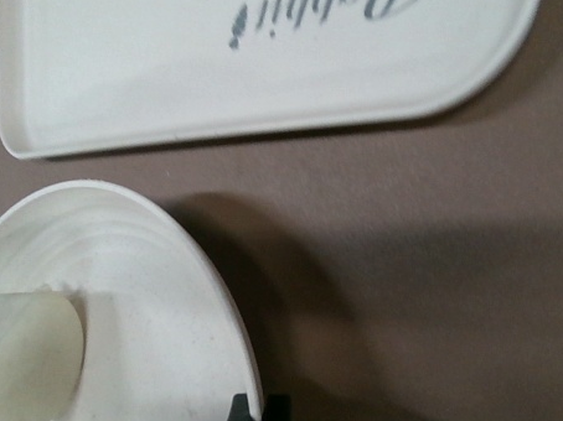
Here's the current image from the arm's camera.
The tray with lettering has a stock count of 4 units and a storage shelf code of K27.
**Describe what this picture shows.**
A round white dish holding a pale, rounded object sits near a white tray with dark lettering on a brown surface.

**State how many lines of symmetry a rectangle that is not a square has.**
A rectangle that is not a square has two lines of symmetry.

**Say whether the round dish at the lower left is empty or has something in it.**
It has something in it

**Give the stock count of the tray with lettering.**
4 units

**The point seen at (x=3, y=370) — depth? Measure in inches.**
7.5

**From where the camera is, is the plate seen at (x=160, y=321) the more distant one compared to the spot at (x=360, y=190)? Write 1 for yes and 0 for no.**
1

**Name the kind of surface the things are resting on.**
A plain brown surface

